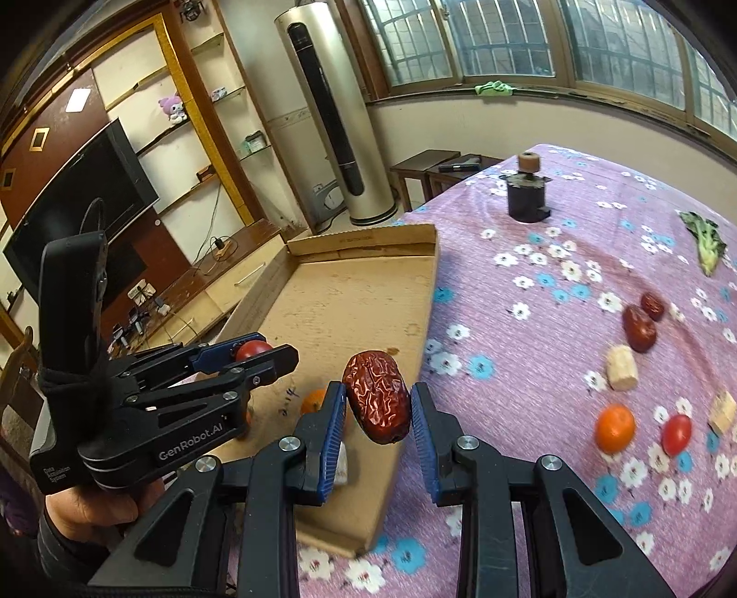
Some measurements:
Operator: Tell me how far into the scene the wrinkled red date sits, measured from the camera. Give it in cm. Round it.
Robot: 12 cm
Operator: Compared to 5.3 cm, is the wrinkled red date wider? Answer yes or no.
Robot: no
